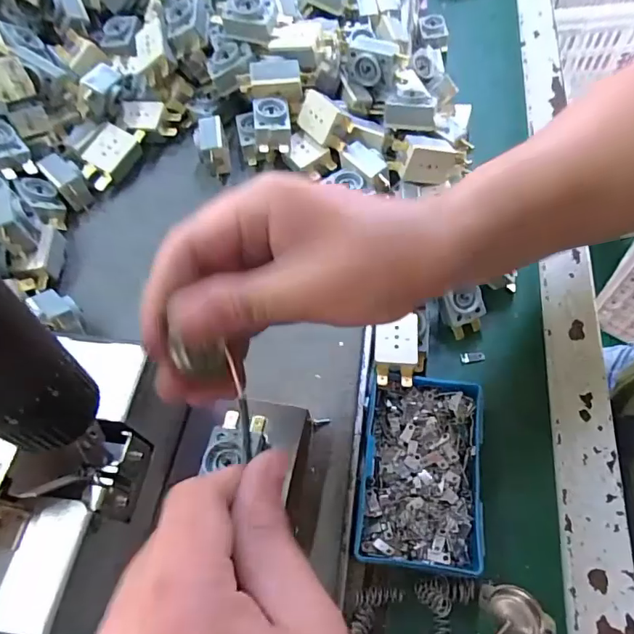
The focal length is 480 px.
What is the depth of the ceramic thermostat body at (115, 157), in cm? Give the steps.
Endpoints: (137, 137), (103, 178)
Actual size ≈ 4.3 cm
Size in pixels = √((137 - 103)² + (178 - 137)²) = 53 px
Depth = focal length × actual size / size in pixels = 480 × 4.3 / 53 = 38.9 cm
